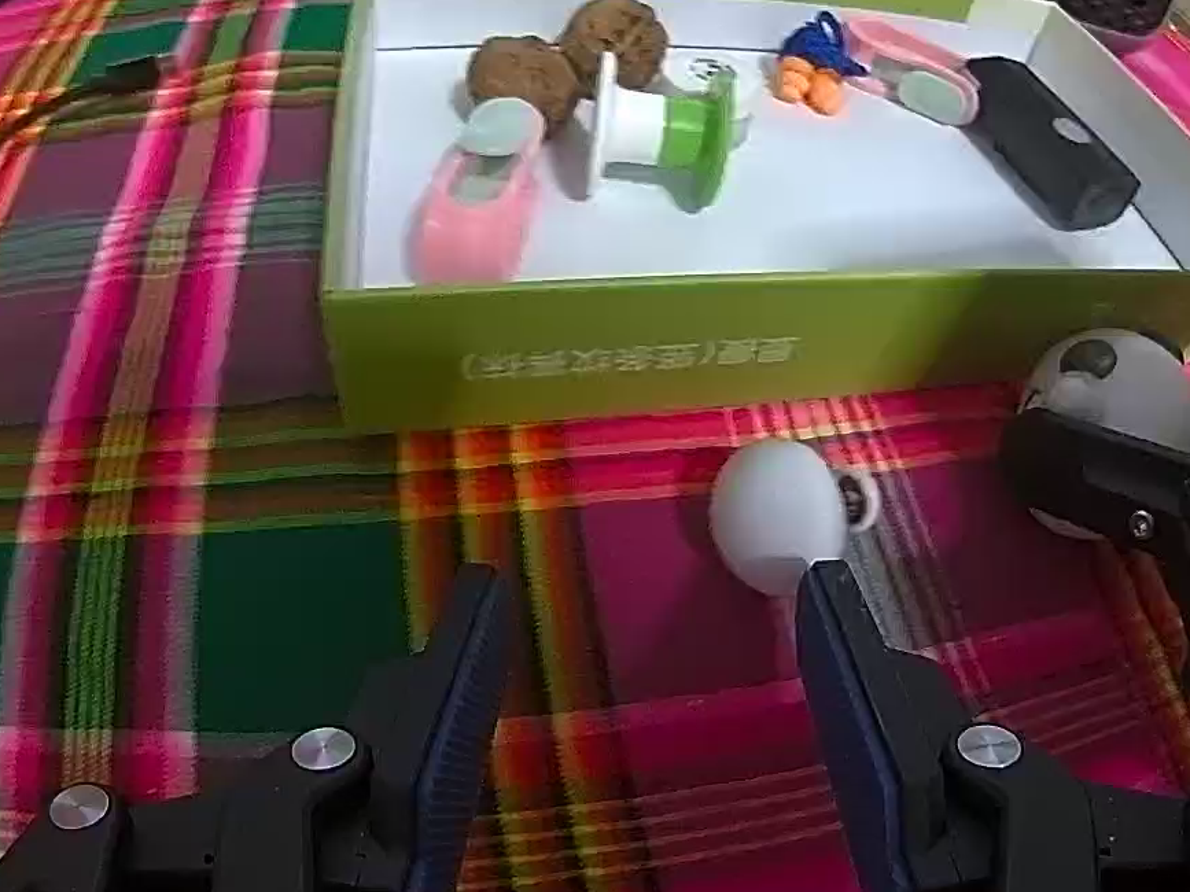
In a top-bottom mirrored copy of this photo, which side shows the white knob, right or left?
Answer: right
With the gripper at the image centre, which of its sides is less likely to bump the green box near (791, 345), left or right?
Answer: left
If the robot shifts sideways to the camera's right, does it go away from or toward the white knob?
Answer: toward
If the two vertical halves of the frame changed places, would the part of the green box near (791, 345) be found to the left of the centre line?
Answer: yes
